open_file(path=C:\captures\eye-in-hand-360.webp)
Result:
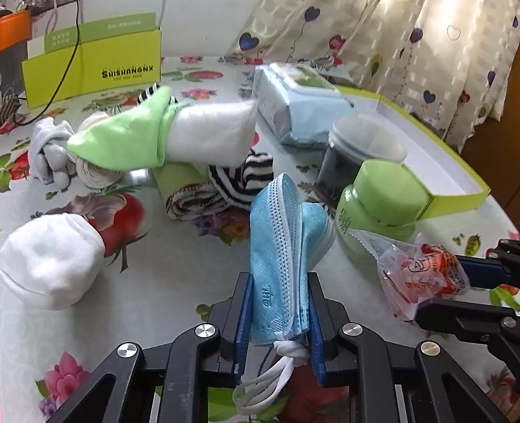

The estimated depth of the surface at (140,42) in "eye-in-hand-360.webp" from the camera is 33.0 cm.
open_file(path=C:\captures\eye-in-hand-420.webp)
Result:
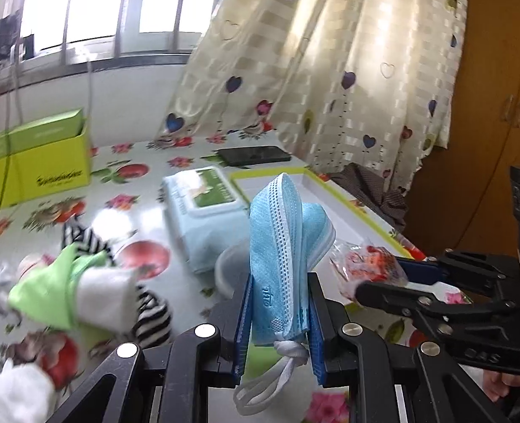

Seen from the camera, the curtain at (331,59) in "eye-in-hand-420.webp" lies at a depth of 58.6 cm.
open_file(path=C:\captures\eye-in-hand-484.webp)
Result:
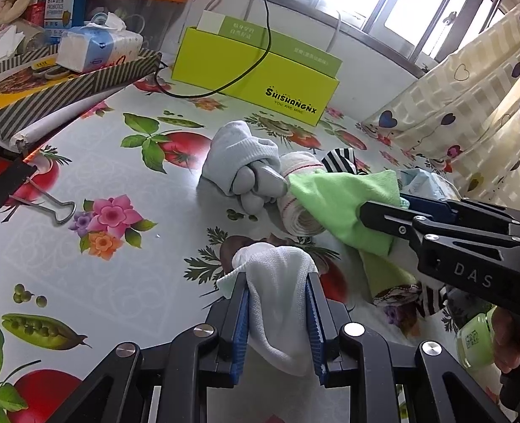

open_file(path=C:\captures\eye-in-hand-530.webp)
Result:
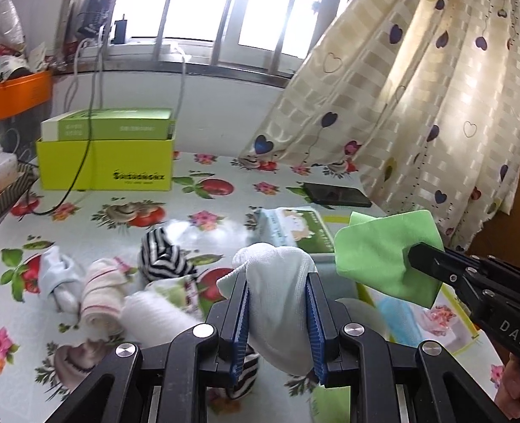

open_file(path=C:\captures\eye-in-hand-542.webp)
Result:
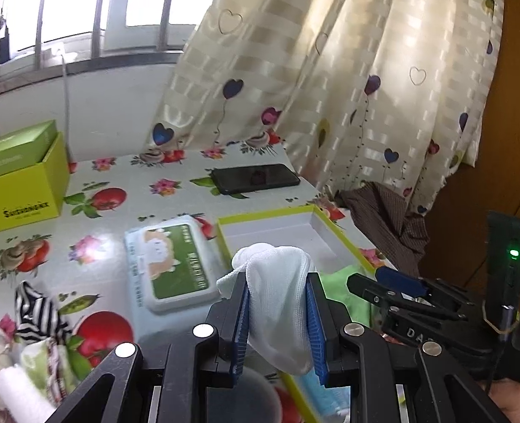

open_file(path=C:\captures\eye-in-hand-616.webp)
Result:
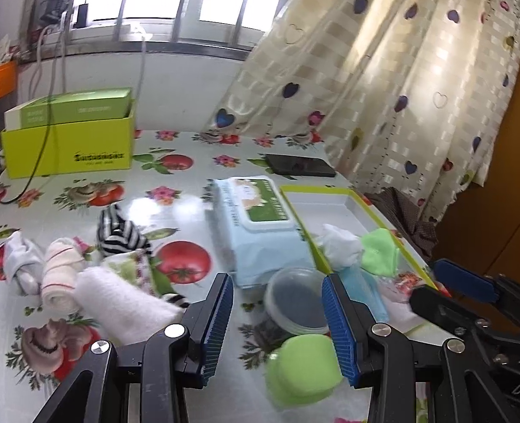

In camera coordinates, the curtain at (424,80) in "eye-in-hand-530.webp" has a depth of 53.0 cm.
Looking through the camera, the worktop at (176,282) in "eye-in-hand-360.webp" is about 14.8 cm away.
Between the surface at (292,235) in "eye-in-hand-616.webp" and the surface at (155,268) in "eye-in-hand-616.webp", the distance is 15.8 cm.
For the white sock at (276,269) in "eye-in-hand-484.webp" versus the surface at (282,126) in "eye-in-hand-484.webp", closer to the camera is the white sock at (276,269) in "eye-in-hand-484.webp".
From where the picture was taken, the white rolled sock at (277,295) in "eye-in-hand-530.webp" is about 10.7 cm away.
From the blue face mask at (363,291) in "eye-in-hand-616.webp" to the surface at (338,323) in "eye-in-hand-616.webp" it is 20.5 cm.
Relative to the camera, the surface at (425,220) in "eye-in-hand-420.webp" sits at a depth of 92.4 cm.
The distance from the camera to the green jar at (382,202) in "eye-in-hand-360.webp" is 14.3 cm.
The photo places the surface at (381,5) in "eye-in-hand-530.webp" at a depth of 40.7 cm.
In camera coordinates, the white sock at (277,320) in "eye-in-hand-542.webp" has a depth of 10.2 cm.
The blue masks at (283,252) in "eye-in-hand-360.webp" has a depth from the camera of 11.0 cm.
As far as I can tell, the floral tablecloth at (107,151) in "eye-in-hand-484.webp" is 20.1 cm from the camera.
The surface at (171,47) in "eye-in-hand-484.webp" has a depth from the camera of 52.9 cm.
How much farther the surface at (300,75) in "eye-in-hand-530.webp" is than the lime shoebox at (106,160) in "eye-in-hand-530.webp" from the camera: 15.8 cm.
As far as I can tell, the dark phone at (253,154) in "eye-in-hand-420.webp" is 58.7 cm from the camera.
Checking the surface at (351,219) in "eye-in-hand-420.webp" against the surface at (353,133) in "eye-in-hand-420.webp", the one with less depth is the surface at (351,219) in "eye-in-hand-420.webp".
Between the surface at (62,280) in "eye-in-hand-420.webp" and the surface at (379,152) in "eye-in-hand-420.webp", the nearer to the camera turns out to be the surface at (62,280) in "eye-in-hand-420.webp".
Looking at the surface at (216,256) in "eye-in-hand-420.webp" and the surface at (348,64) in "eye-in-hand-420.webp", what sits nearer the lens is the surface at (216,256) in "eye-in-hand-420.webp".
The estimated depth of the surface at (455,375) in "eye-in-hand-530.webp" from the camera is 4.4 cm.
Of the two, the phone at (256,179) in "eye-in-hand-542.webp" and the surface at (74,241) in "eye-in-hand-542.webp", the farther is the phone at (256,179) in "eye-in-hand-542.webp".
